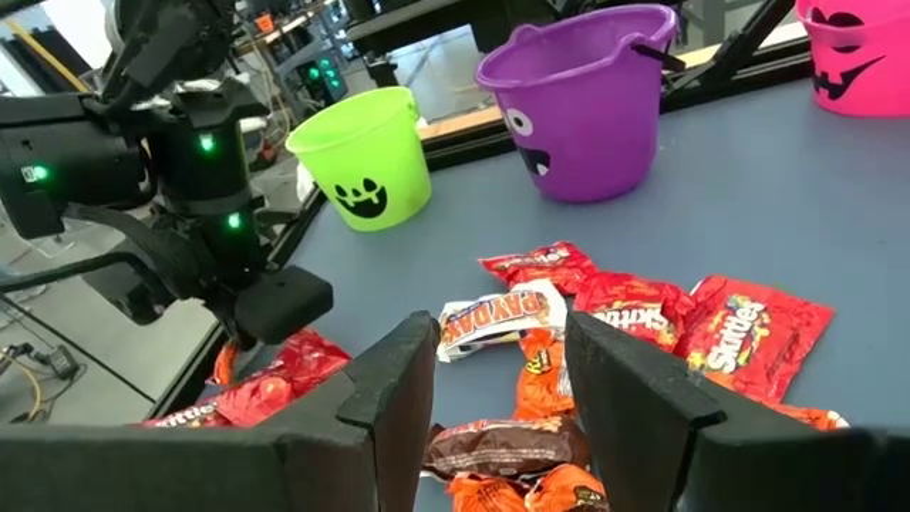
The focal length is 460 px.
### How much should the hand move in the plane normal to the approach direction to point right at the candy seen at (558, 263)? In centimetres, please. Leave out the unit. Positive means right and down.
6.6, 6.9

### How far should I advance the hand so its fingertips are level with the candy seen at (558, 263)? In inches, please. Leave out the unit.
9.4

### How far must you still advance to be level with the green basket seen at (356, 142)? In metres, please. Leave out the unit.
0.359

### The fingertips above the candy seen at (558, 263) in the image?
no

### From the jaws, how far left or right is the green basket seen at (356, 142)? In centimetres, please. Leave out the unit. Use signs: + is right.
-11.0

